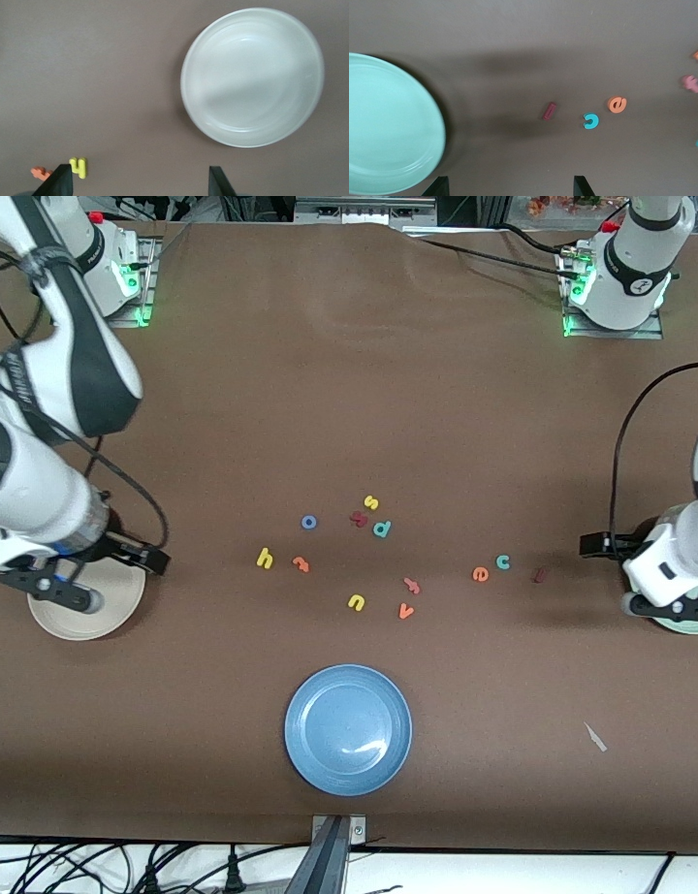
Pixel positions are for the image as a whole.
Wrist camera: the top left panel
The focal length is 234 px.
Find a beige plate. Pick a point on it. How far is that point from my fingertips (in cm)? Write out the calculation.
Where the fingertips would meet: pixel (142, 171), depth ≈ 16.4 cm
Beige plate: pixel (252, 76), depth ≈ 34.3 cm
Ahead = object depth - fingertip depth = 34.3 - 16.4 = 17.9 cm
Right of the fingertips ≈ 15.1 cm
Down from the fingertips ≈ -7.4 cm
Total distance = sqrt(ahead^2 + right^2 + down^2) = sqrt(17.9^2 + 15.1^2 + (-7.4)^2) = 24.6 cm
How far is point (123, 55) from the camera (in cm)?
34.6
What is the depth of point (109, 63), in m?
0.35
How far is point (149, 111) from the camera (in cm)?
36.0
